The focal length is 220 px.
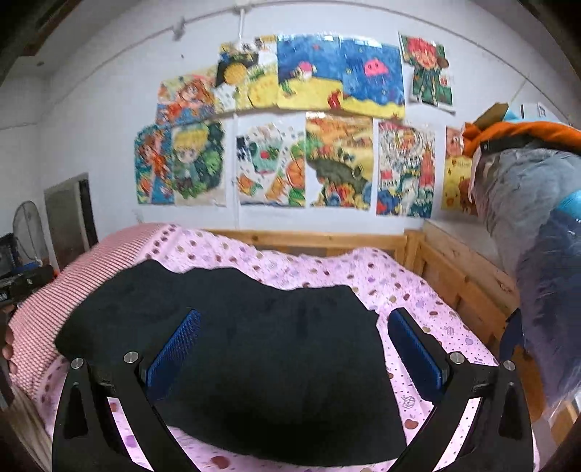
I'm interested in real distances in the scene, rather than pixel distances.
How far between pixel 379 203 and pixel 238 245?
54.6cm

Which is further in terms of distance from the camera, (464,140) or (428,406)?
(464,140)

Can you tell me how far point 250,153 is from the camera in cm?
80.1

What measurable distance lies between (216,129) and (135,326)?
2.586 feet

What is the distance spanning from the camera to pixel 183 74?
27.53 inches

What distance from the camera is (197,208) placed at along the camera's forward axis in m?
0.89

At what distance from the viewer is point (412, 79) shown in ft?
2.05

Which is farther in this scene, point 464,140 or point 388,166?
point 388,166

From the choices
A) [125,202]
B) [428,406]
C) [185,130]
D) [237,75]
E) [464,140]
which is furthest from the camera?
[125,202]

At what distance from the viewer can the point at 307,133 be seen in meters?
0.76

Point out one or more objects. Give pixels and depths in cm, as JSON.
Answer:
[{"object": "pink dotted sheet", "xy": [418, 291], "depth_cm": 45.0}]

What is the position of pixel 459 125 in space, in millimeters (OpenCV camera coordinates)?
(718, -519, 659)

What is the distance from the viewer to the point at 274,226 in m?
0.88

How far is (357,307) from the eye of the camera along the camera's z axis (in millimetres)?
349

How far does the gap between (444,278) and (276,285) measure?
0.52m

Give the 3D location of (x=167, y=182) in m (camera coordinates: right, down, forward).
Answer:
(-0.552, -0.285, 0.871)

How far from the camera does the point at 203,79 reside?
703mm

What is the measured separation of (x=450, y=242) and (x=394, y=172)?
1.124 feet
